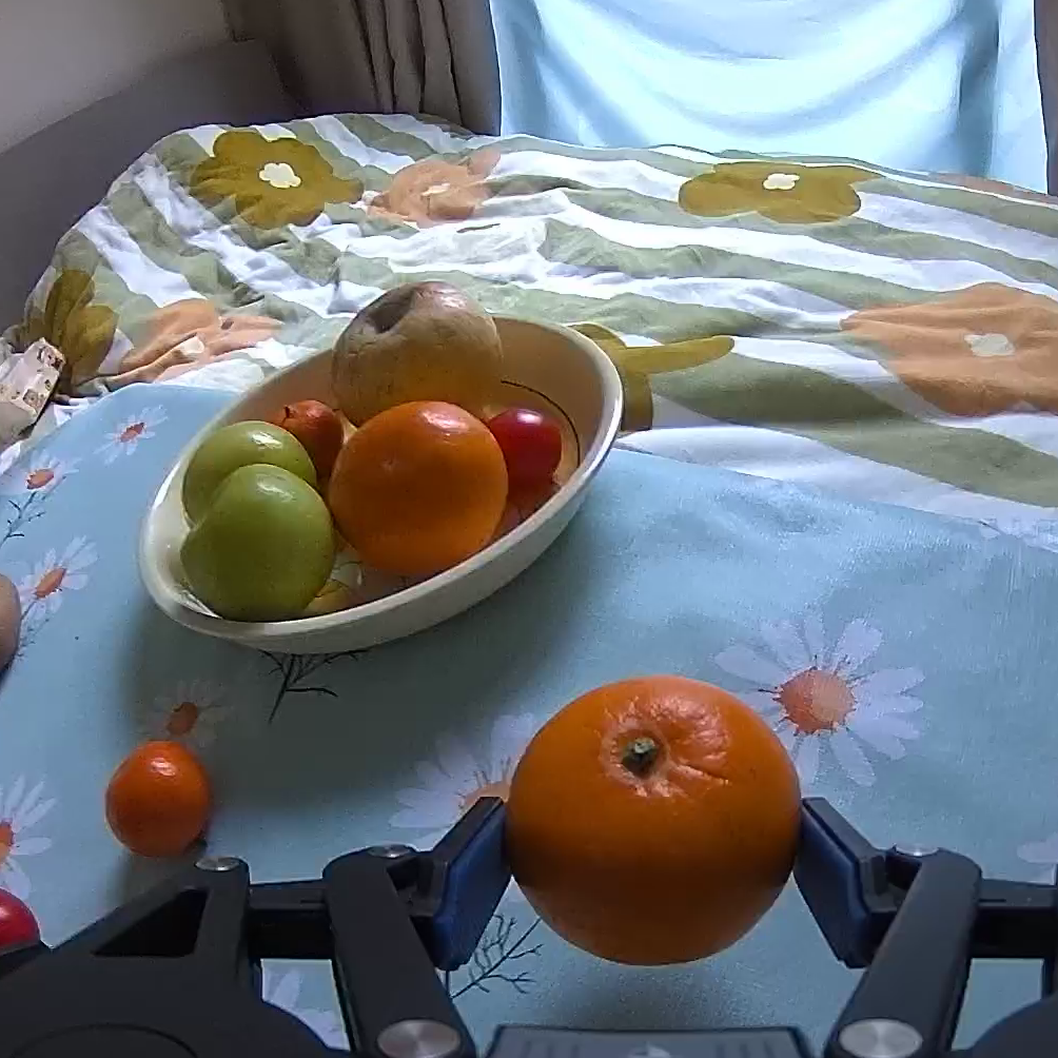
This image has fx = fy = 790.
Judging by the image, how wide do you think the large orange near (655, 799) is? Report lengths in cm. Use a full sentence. A gripper closing on the large orange near (655, 799) needs an opening of about 4.7 centimeters.
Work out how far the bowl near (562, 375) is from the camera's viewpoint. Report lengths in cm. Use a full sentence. The distance from the camera to the bowl near (562, 375) is 31.1 centimeters.
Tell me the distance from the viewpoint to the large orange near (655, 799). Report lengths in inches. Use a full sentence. The large orange near (655, 799) has a depth from the camera of 4.6 inches.
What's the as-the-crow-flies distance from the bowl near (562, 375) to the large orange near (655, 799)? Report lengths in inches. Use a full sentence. The bowl near (562, 375) and the large orange near (655, 799) sit about 9.3 inches from each other.
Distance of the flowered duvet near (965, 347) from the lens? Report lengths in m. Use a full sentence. Looking through the camera, the flowered duvet near (965, 347) is about 0.653 meters away.
